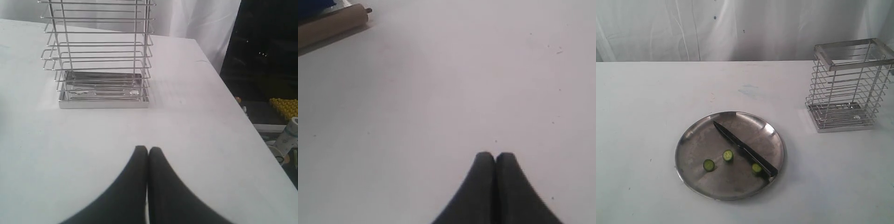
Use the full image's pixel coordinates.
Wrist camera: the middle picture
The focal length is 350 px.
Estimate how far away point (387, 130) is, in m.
0.33
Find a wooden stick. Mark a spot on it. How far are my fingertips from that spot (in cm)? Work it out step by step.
Where the fingertips would meet: at (496, 178), depth ≈ 12.0 cm
Wooden stick: at (313, 32), depth ≈ 39.3 cm
Ahead = object depth - fingertip depth = 39.3 - 12.0 = 27.3 cm
Right of the fingertips ≈ -19.8 cm
Down from the fingertips ≈ -9.0 cm
Total distance = √(ahead² + right² + down²) = √(27.3² + (-19.8)² + (-9.0)²) = 34.9 cm
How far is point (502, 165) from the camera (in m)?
0.10
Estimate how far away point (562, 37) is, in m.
0.48
